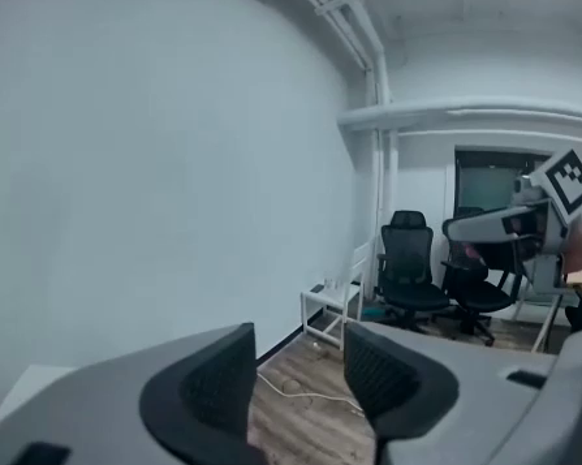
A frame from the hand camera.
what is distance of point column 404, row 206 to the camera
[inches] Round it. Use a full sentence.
The depth of point column 404, row 206 is 80 inches.

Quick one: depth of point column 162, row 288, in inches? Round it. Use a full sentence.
The range from the camera to point column 162, row 288 is 31 inches.

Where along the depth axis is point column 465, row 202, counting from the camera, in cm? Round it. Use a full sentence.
The z-distance from the camera to point column 465, row 202 is 185 centimeters.

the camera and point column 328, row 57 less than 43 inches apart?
No

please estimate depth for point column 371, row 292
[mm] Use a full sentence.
In this image, the depth of point column 371, row 292 is roughly 2237 millimeters.

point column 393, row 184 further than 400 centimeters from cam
No

